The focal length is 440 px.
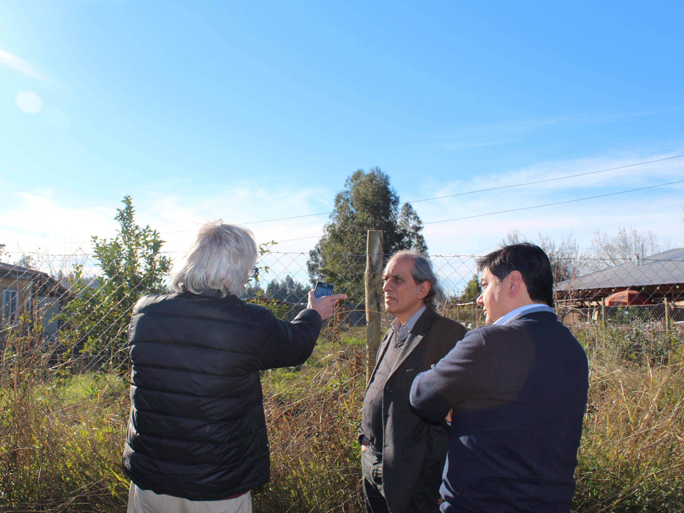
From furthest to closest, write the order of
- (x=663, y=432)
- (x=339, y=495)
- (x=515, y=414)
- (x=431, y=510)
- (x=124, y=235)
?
1. (x=124, y=235)
2. (x=663, y=432)
3. (x=339, y=495)
4. (x=431, y=510)
5. (x=515, y=414)

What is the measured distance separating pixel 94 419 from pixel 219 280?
6.89ft

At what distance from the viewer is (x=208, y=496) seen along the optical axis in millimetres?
1653

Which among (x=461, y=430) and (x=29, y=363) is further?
(x=29, y=363)

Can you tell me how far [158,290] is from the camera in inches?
189

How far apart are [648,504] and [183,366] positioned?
9.57 ft

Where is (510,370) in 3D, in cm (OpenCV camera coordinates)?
(52, 35, 140)

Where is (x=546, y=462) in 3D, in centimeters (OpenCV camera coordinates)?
(64, 65, 142)

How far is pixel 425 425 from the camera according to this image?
6.54 feet

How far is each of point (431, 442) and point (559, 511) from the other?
63 centimetres

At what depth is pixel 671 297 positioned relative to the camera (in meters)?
12.7

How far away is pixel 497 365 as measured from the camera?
4.59 ft

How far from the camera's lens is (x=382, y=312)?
312 cm

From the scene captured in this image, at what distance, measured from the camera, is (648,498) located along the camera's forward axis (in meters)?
2.77

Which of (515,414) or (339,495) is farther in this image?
(339,495)

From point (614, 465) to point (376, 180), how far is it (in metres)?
23.9

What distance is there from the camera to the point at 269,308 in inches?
198

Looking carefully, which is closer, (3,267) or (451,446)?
(451,446)

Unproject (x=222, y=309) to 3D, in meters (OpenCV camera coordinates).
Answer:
(-0.45, 0.20, 1.63)

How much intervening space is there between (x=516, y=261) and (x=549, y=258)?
630 mm

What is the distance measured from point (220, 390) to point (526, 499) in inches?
42.7

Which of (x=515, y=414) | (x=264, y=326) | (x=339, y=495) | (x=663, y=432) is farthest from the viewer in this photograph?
(x=663, y=432)

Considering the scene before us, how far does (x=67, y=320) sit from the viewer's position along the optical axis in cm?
413
